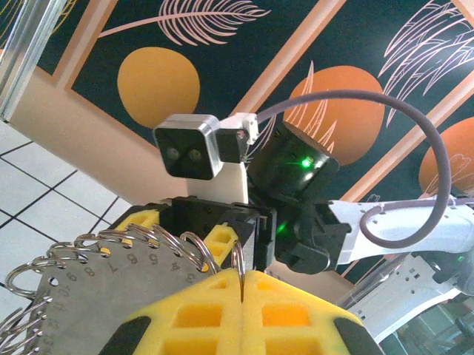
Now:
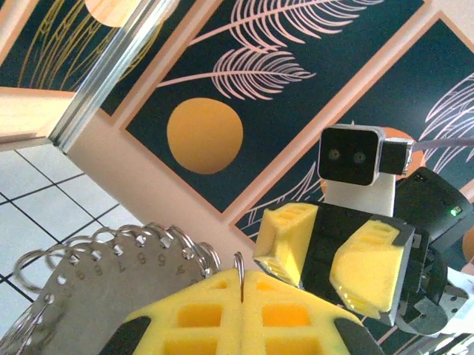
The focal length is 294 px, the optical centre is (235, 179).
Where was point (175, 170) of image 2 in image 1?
[133, 128]
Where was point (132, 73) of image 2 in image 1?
[66, 22]
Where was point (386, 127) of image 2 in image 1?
[345, 65]
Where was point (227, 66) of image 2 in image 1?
[174, 8]
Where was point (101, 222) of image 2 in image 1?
[60, 191]
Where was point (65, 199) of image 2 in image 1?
[14, 171]
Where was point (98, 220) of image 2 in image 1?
[56, 189]
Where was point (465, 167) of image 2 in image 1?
[421, 101]
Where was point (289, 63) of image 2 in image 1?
[240, 0]
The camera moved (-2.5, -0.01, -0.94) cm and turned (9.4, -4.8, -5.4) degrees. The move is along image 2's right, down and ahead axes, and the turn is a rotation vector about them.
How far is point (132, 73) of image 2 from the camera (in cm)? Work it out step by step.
In image 1: (66, 22)
Lens distortion: small
Without the rotation = (66, 22) rotated by (-9.4, 4.8, 5.4) degrees = (119, 72)
Shift in x = 119 - 132 = -13 px
Pixels from centre = 119 - 235 = -116 px
Depth = (focal length * move right - pixels from centre * move ahead) / shift = (294 * (-2.5) - (-116) * (-0.94)) / (-13) = (-735 - 109.04) / (-13) = -844.04 / (-13) = 64.9 cm
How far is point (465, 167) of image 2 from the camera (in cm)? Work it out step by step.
In image 1: (421, 101)
Lens distortion: small
Without the rotation = (421, 101) rotated by (-9.4, 4.8, 5.4) degrees = (457, 167)
Shift in x = 457 - 465 = -8 px, too small to triangulate
Estimated depth ~ 63.6 cm
